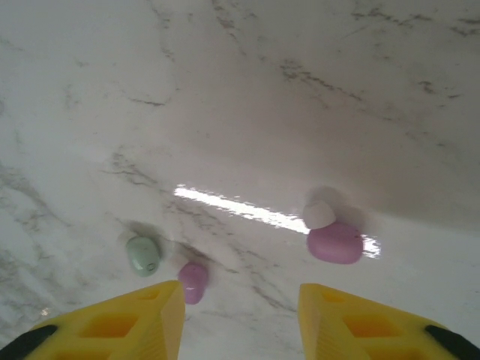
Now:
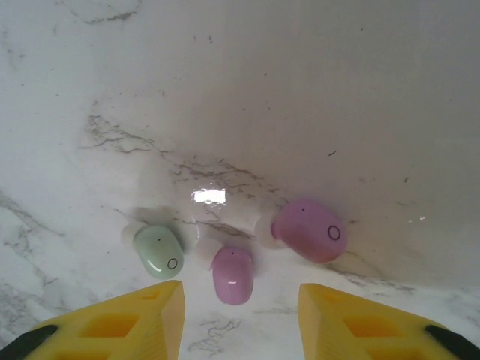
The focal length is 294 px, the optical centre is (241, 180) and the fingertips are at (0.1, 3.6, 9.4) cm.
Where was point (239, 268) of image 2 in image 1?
[197, 280]
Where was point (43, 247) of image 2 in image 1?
[49, 230]
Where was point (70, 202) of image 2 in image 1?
[81, 204]
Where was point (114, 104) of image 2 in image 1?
[135, 151]
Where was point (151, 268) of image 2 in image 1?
[134, 266]
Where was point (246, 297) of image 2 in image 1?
[197, 300]
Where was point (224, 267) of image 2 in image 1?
[186, 276]
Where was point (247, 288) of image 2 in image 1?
[199, 294]
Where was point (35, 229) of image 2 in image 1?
[46, 215]
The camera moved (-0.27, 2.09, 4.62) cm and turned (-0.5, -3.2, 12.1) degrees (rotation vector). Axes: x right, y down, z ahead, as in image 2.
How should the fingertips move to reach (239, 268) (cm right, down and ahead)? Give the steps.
Same point in image 1: (197, 280)
Lens distortion: small
Corrected for the turn = (197, 280) rotated by (0.5, 3.2, -12.1) degrees = (235, 282)
Parallax in y = 282 - 268 = 14 px
Pixels from centre = 282 - 180 = 102 px
Depth = (focal length × move down - pixels from centre × move ahead) / parallax = (294 × 2.09 - 102 × 4.62) / 14 = (614.46 - 471.24) / 14 = 143.22 / 14 = 10.2 cm
Right of the camera = (x - centre x) × depth / focal length = (239 - 241) × 10.2 / 294 = -0.1 cm
Down from the camera = (y - centre y) × depth / focal length = (268 - 180) × 10.2 / 294 = 3.1 cm
From the fingertips = (right, down, depth) - fingertips = (-0.1, 3.1, 10.2) - (0.1, 3.6, 9.4) = (-0.2, -0.5, 0.8) cm
Between the fingers? maybe
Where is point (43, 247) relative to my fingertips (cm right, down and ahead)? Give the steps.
Same point in image 1: (49, 230)
Lens distortion: small
Corrected for the turn = (49, 230) rotated by (0.5, 3.2, -12.1) degrees = (86, 262)
Parallax in x = 86 - 43 = 43 px
Pixels from centre = 86 - 241 = -155 px
Depth = (focal length × move right - pixels from centre × move ahead) / parallax = (294 × (-0.27) - (-155) × 4.62) / 43 = (-79.38 - (-716.1)) / 43 = 636.72 / 43 = 14.8 cm
Right of the camera ≈ -10.1 cm
Down from the camera ≈ 3.5 cm
From the fingertips = (right, down, depth) - fingertips = (-10.1, 3.5, 14.8) - (0.1, 3.6, 9.4) = (-10.2, -0.1, 5.4) cm
Between the fingers? no
